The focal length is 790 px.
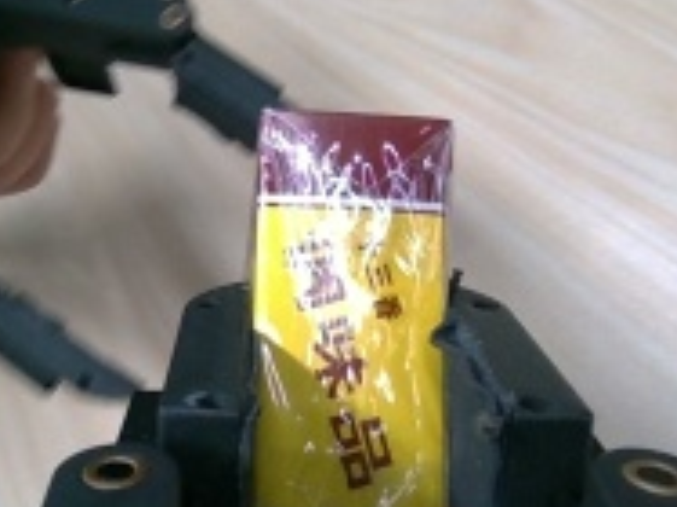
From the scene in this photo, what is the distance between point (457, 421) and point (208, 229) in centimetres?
21.3

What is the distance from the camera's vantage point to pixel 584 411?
76mm

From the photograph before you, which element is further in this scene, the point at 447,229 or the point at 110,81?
the point at 110,81

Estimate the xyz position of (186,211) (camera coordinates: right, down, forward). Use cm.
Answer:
(-5.9, -1.6, 30.1)

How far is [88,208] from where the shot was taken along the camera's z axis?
0.33 metres

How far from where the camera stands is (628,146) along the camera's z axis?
0.803 feet

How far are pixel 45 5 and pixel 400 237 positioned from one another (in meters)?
0.12

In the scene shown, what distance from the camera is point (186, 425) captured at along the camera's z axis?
0.244 feet

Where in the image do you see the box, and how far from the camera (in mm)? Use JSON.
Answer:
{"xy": [349, 378], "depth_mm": 92}

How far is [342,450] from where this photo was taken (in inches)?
3.54

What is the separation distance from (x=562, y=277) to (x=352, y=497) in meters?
0.15

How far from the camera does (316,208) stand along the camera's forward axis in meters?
0.10

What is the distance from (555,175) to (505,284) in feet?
0.13

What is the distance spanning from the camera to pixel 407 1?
327 millimetres

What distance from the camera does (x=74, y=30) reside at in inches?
6.98

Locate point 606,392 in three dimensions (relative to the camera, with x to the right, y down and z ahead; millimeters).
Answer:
(66, 35, 203)

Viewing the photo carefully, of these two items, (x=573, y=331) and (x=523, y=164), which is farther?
(x=523, y=164)

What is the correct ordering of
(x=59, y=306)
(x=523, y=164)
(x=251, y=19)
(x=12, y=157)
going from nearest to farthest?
1. (x=12, y=157)
2. (x=523, y=164)
3. (x=59, y=306)
4. (x=251, y=19)
